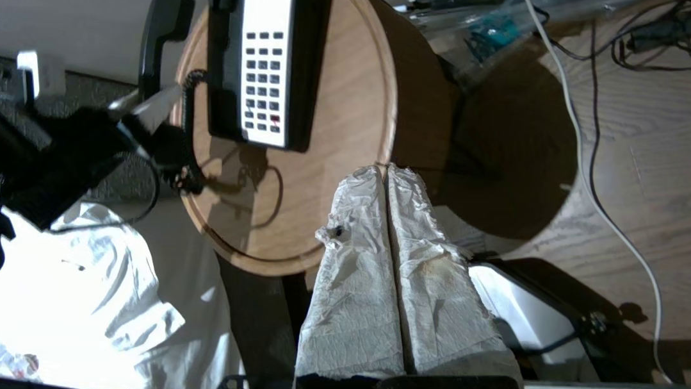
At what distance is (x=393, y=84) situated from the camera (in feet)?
1.430

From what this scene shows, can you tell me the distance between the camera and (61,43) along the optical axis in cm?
76.8

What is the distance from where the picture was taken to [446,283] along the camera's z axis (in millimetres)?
85

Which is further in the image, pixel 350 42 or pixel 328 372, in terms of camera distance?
pixel 350 42

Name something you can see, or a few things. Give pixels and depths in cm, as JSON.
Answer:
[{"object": "table", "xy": [345, 132], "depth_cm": 47.7}]

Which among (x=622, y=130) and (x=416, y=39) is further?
(x=622, y=130)

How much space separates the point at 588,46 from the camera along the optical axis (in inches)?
32.27

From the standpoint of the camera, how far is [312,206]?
51.2 centimetres

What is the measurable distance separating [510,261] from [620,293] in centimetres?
22.1

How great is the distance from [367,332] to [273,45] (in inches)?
17.72

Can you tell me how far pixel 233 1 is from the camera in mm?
499

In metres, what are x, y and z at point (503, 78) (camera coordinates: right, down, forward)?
(0.352, -0.259, 0.922)

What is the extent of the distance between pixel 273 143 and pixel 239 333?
2.276 ft

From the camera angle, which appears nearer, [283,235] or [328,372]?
[328,372]

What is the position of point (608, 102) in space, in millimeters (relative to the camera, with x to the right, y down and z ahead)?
(512, -180, 798)

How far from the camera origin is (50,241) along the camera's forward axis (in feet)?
2.552

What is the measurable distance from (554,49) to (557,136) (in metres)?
0.181

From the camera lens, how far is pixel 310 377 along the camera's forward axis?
70 millimetres
